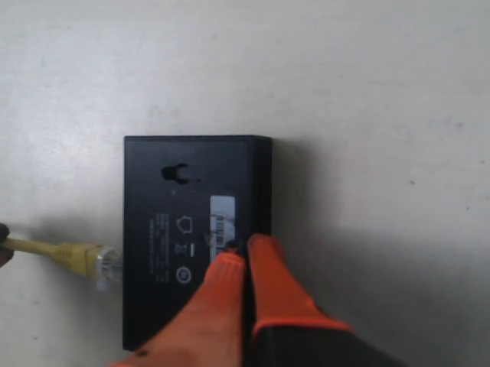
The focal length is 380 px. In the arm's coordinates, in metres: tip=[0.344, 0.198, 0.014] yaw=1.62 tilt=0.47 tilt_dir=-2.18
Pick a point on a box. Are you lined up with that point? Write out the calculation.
Box: pixel (176, 230)
Where the gripper would land: (272, 252)
Gap right in the picture ≈ -0.026 m
Gap up in the picture ≈ 0.011 m
Picture right, in the arm's axes = (cos(yaw), sin(yaw)) = (cos(1.62), sin(1.62)) = (-0.049, 0.999)
Picture up, in the arm's axes = (-sin(yaw), cos(yaw)) = (-0.999, -0.049)
Move = gap right * picture right + gap up * picture up = -0.026 * (-0.049, 0.999) + 0.011 * (-0.999, -0.049) = (-0.010, -0.027) m
Target = tip + move = (0.344, 0.198) + (-0.010, -0.027) = (0.334, 0.171) m
Length of the move = sqrt((-0.010)^2 + (-0.027)^2) = 0.029 m
Lined up (within 0.02 m)? 0.029 >= 0.02, so no
